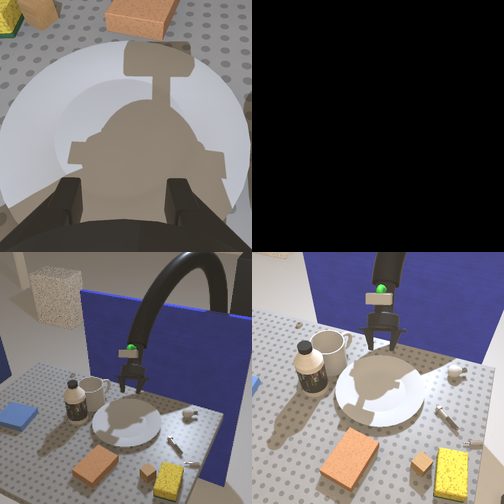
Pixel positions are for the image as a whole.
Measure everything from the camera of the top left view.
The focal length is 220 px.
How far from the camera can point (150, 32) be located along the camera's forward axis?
10.02 inches

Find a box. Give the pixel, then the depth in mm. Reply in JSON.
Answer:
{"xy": [141, 17], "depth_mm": 246}

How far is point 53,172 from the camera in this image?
17.9 cm

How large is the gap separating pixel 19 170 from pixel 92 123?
2.81 inches

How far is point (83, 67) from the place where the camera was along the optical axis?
9.09 inches

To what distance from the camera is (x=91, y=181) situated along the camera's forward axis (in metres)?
0.176

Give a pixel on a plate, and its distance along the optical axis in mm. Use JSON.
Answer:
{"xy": [125, 133], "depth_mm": 196}

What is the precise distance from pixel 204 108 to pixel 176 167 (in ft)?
0.198

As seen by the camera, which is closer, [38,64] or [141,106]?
[141,106]

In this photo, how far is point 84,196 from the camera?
16.8cm

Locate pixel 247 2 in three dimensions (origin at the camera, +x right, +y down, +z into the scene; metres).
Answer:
(0.158, -0.161, 0.286)

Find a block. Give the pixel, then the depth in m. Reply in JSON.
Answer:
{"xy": [38, 12], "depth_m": 0.269}

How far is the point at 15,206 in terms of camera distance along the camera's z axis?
159mm

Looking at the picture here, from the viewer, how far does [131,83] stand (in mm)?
225

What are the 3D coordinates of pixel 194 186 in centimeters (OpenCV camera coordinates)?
(5.0, 4.4, 16.2)

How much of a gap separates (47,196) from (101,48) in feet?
0.524

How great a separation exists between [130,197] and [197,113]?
0.308ft

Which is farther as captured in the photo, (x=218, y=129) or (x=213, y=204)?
(x=218, y=129)

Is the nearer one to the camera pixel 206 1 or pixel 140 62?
pixel 140 62

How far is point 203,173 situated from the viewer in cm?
16.6
